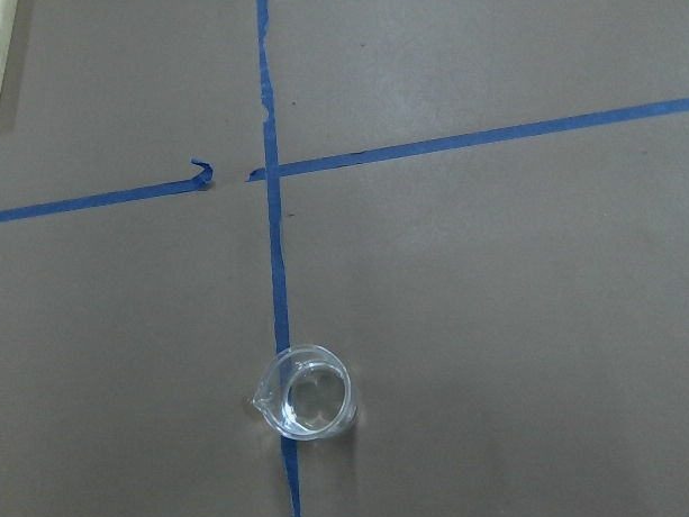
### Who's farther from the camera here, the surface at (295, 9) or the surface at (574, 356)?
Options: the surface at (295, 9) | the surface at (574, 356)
the surface at (295, 9)

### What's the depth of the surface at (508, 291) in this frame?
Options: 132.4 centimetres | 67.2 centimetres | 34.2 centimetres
34.2 centimetres

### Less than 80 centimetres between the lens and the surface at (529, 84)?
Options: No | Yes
Yes

